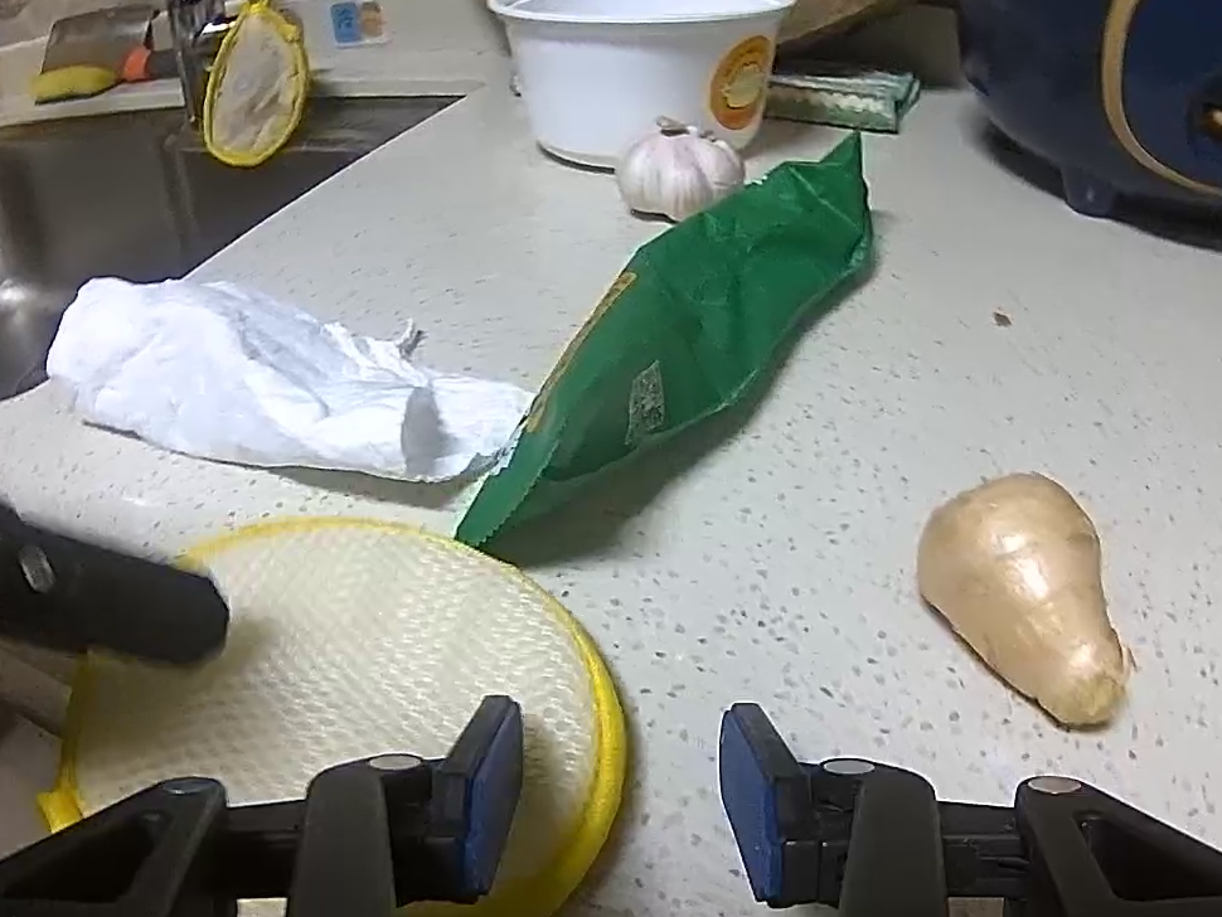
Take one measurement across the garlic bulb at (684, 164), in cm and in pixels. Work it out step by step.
Real span ≈ 4.8 cm
Endpoints: (624, 203), (723, 140)
Span in pixels = √((723 - 624)² + (203 - 140)²) = 117 px
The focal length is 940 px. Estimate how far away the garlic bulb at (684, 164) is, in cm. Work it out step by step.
Depth = focal length · real span / span in pixels = 940 · 4.8 / 117 = 38.6 cm
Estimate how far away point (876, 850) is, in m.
0.079
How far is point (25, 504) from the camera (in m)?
0.250
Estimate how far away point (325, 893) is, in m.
0.070
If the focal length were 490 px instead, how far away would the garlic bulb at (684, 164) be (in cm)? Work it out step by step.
Depth = focal length · real span / span in pixels = 490 · 4.8 / 117 = 20.1 cm
